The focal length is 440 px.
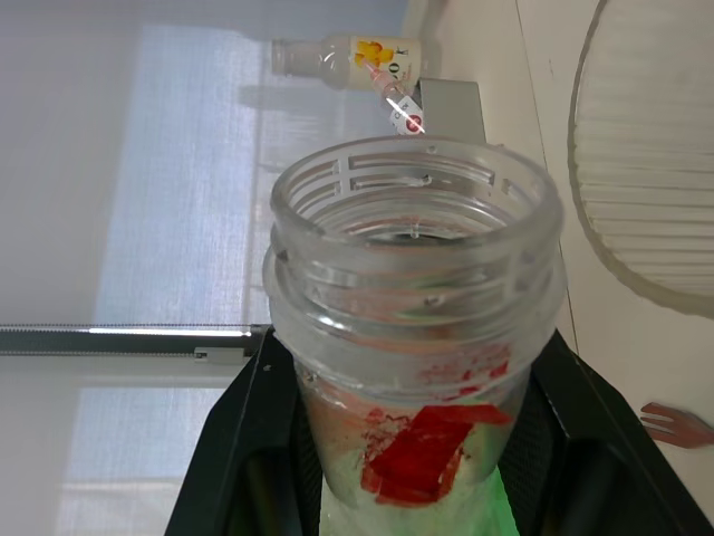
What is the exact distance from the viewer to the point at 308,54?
1.667 ft

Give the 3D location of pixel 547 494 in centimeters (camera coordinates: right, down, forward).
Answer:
(2.7, 3.2, 6.2)

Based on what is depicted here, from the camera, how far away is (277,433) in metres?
0.06

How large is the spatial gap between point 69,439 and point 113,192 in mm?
413

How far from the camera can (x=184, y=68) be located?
2.756ft

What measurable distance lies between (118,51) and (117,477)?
0.76m

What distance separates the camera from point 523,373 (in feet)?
0.21

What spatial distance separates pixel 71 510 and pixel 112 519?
0.201 ft

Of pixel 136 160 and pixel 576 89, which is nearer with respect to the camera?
pixel 576 89

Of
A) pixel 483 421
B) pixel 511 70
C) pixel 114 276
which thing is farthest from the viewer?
pixel 114 276

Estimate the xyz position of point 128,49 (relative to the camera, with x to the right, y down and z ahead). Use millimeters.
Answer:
(-434, -417, 829)

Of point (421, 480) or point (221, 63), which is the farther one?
point (221, 63)

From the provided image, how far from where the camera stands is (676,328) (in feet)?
0.57

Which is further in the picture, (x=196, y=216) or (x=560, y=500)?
(x=196, y=216)

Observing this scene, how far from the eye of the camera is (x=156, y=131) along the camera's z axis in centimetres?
80.7

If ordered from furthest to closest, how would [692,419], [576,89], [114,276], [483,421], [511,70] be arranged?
1. [114,276]
2. [511,70]
3. [576,89]
4. [692,419]
5. [483,421]

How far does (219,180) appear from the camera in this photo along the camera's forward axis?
0.81m

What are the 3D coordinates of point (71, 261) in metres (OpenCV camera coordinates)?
(-0.482, -0.011, 0.739)

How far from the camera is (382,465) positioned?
0.06m

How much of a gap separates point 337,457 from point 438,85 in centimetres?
38.6

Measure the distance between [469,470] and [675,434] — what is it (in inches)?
6.32

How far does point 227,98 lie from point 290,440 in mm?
891

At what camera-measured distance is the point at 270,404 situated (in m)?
0.06
